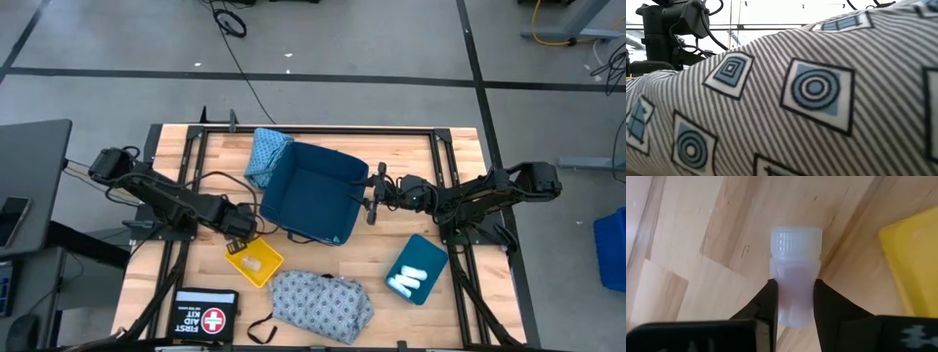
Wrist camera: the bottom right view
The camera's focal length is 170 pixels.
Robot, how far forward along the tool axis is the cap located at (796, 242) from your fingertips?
0.5 cm
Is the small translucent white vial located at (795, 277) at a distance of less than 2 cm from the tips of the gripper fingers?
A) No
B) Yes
B)
